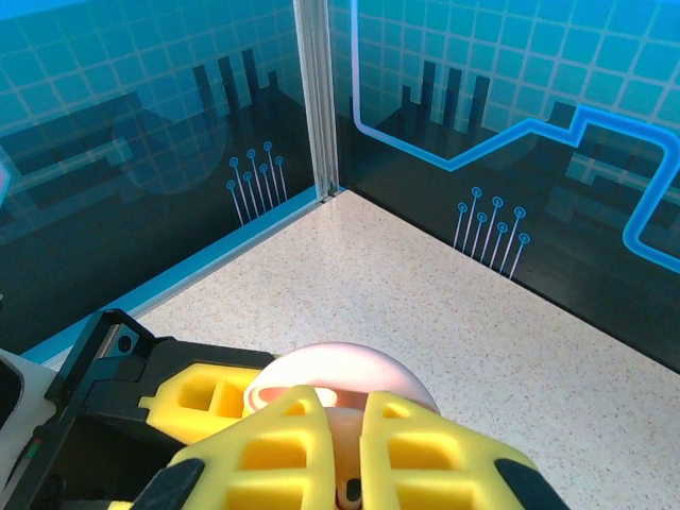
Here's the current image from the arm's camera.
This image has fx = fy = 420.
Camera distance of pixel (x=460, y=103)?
58.7 centimetres
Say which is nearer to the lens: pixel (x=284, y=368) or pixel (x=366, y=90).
pixel (x=284, y=368)
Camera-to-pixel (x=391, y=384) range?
9.4 centimetres
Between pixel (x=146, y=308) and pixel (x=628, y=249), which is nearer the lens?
pixel (x=628, y=249)
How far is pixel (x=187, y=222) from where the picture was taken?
73.3 centimetres
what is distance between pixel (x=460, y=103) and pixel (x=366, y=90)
18.9 centimetres
